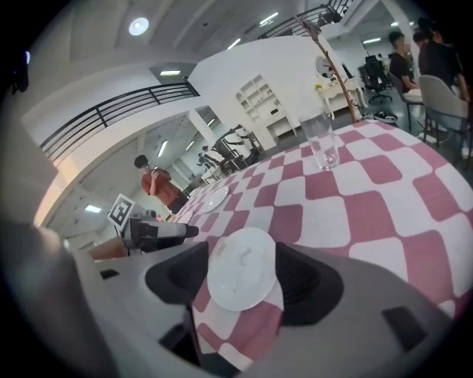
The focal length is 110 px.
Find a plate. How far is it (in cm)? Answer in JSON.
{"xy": [217, 197], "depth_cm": 50.1}
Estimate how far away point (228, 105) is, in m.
3.062
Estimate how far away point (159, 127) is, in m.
2.686
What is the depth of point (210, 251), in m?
0.264
